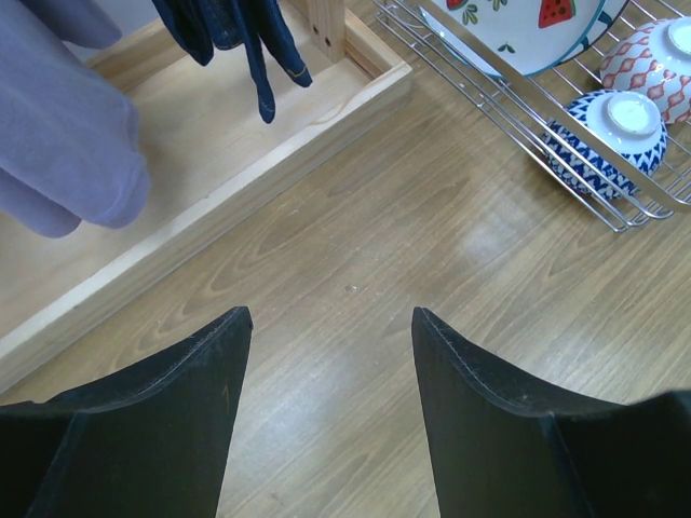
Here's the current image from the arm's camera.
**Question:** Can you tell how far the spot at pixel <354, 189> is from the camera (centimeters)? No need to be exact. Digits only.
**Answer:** 45

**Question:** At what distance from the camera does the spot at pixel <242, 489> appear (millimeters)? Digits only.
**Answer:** 363

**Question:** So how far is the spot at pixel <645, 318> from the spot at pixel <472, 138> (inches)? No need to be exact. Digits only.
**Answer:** 10

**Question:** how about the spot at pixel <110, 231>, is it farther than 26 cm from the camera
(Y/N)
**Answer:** Y

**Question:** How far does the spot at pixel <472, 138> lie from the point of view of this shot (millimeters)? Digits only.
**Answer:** 472

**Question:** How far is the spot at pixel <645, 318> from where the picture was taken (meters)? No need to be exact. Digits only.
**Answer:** 0.41

